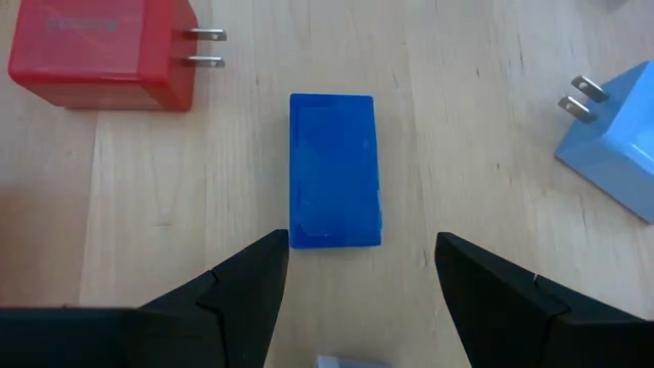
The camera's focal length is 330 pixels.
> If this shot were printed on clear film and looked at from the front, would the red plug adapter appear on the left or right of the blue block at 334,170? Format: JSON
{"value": "left"}
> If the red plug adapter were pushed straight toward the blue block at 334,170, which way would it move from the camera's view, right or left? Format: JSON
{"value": "right"}
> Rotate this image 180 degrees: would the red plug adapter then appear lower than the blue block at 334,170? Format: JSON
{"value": "yes"}
